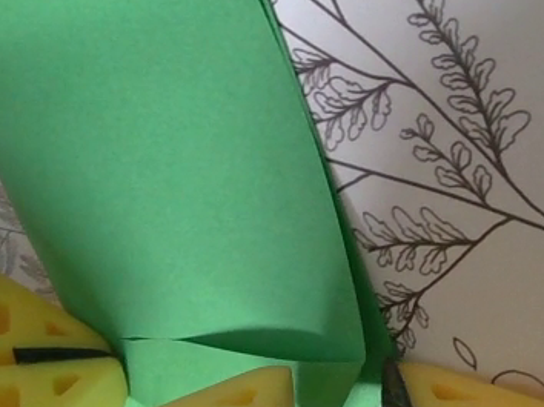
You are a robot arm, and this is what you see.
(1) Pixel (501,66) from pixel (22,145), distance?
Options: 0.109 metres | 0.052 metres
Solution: 0.109 metres
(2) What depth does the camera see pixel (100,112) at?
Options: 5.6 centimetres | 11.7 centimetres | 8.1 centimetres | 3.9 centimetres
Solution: 11.7 centimetres
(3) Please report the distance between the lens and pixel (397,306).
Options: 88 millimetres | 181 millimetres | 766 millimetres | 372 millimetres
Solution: 88 millimetres
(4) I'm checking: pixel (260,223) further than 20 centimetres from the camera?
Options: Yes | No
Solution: No
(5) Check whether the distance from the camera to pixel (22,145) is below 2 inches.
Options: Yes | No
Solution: No
